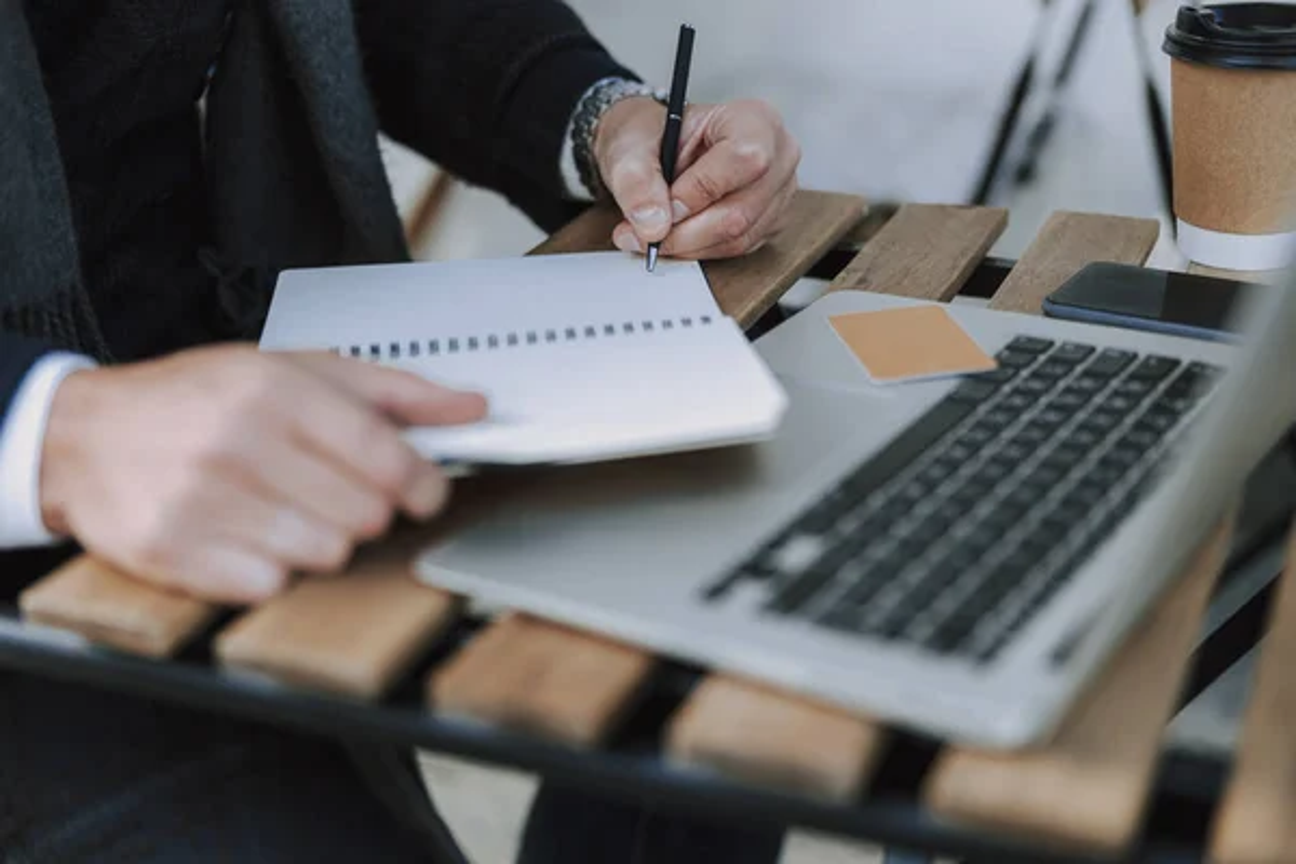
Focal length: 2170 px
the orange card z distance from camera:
97.4 centimetres
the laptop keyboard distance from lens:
82.8 centimetres
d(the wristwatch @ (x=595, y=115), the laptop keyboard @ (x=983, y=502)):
47.3 centimetres
